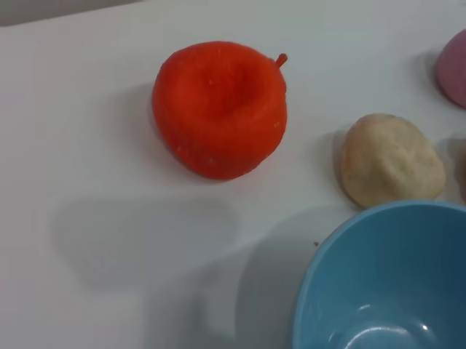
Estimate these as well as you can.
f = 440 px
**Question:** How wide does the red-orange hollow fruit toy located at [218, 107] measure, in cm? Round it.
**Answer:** Best guess: 8cm.

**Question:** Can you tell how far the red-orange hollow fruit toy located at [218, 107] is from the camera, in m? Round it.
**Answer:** Roughly 0.25m from the viewpoint.

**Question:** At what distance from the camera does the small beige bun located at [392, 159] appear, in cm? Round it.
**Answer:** Its depth is about 27cm.

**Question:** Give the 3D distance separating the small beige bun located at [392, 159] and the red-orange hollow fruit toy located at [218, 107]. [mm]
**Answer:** It's about 109mm.

